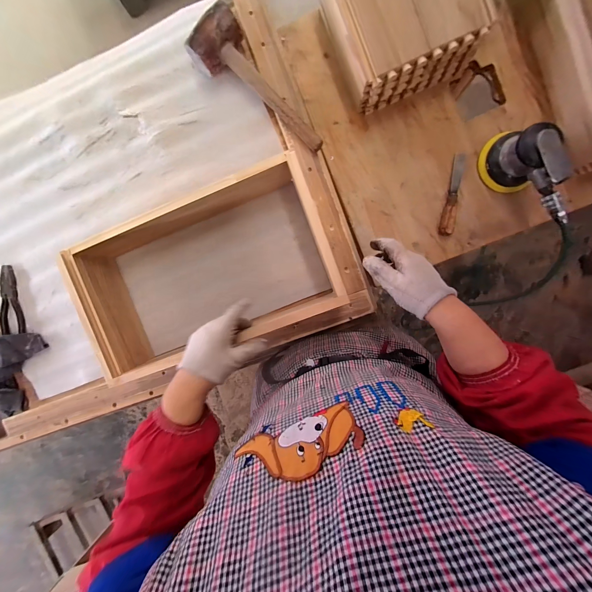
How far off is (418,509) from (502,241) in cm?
147.0

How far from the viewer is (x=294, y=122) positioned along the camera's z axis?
0.454 metres

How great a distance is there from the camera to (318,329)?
0.503 metres

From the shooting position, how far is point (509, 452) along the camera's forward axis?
187mm

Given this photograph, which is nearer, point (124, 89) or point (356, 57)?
point (356, 57)

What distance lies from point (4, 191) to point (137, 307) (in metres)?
0.382

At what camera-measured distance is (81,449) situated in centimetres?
144.7

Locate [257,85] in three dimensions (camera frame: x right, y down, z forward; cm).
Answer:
(-6.8, -37.1, 43.8)

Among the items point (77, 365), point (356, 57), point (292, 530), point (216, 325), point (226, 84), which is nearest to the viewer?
point (292, 530)

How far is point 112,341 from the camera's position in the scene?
0.460 m

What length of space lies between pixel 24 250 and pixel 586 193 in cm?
119.3

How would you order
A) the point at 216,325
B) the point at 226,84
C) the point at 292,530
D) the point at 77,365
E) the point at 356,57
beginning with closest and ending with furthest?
the point at 292,530, the point at 216,325, the point at 356,57, the point at 226,84, the point at 77,365

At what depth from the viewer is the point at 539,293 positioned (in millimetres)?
1269

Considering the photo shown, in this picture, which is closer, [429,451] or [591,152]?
[429,451]

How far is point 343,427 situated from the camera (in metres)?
0.231

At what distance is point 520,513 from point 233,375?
1310mm

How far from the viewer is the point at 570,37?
1.400 ft

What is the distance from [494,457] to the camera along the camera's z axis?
0.609ft

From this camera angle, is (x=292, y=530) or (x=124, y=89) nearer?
(x=292, y=530)

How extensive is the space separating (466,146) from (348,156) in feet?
0.784

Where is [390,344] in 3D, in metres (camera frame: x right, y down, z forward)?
(0.175, 0.090, 0.460)

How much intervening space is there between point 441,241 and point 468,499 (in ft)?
1.571

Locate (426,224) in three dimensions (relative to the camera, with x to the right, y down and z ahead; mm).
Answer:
(279, -153, 532)
